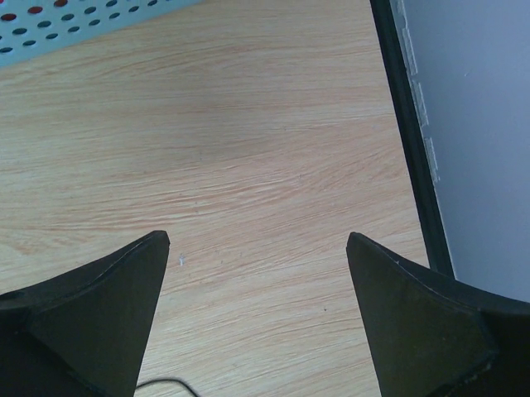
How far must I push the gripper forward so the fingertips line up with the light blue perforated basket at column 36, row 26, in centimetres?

Approx. 13.4 cm.

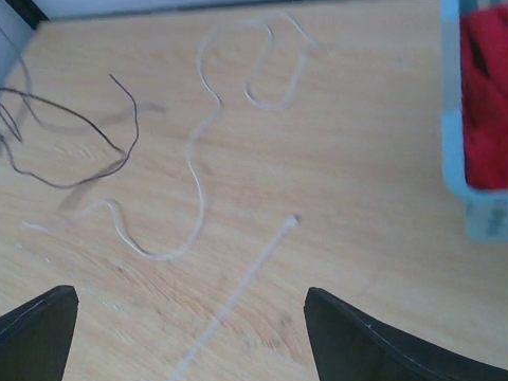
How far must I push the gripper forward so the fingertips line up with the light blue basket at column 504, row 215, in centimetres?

Approx. 9.0 cm.

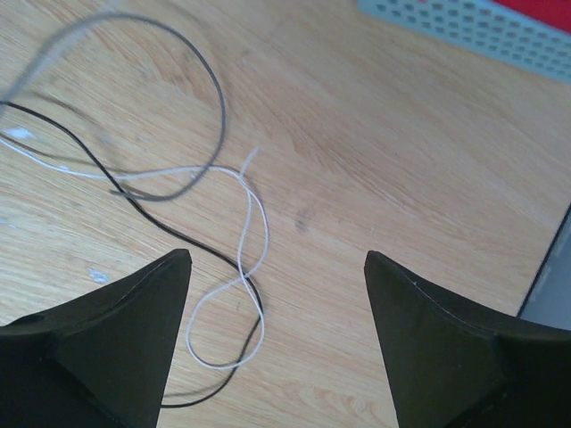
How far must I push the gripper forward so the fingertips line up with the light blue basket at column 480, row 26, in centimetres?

Approx. 20.9 cm.

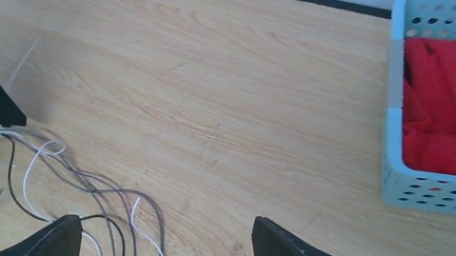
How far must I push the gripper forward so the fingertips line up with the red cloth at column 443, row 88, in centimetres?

Approx. 21.4 cm.

